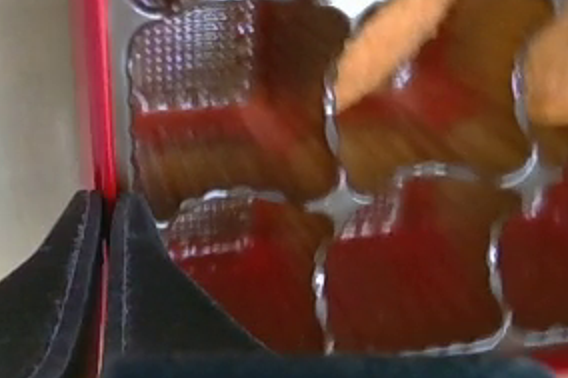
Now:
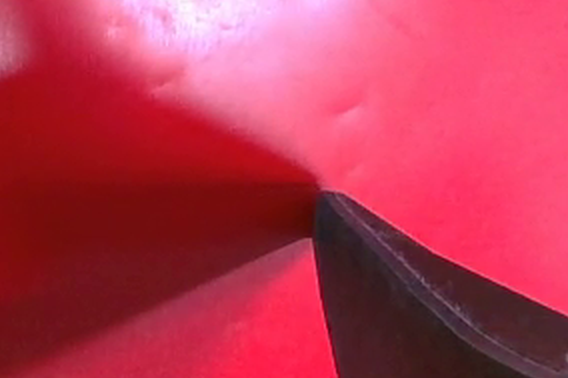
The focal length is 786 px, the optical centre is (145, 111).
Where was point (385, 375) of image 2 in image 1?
on the gripper
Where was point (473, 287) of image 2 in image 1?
on the gripper
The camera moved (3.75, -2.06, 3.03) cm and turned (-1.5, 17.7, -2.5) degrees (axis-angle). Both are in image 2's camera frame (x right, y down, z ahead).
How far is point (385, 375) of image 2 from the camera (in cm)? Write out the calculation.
In image 1: it moves with the camera, so can't triangulate
Estimated depth ≈ 10.8 cm
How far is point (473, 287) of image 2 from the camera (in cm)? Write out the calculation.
In image 1: it moves with the camera, so can't triangulate
Estimated depth ≈ 9.6 cm
